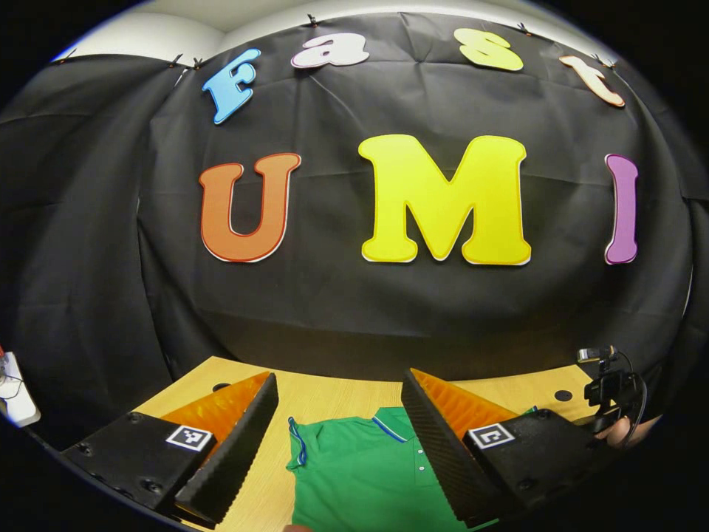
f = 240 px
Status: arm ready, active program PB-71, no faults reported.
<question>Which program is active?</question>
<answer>PB-71</answer>
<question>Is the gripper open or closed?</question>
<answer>The gripper is open.</answer>
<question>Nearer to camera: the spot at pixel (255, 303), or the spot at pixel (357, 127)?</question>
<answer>The spot at pixel (357, 127), I think.</answer>
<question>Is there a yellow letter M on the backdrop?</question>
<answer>Yes, there is.</answer>
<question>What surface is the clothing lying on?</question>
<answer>A light wooden table.</answer>
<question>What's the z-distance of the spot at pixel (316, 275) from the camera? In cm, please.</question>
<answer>Estimated at 43.2 cm.</answer>
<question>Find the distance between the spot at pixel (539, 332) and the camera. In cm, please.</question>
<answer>About 36.9 cm from the camera.</answer>
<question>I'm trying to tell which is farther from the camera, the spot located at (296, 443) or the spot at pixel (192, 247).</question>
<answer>The spot at pixel (192, 247), it's more distant.</answer>
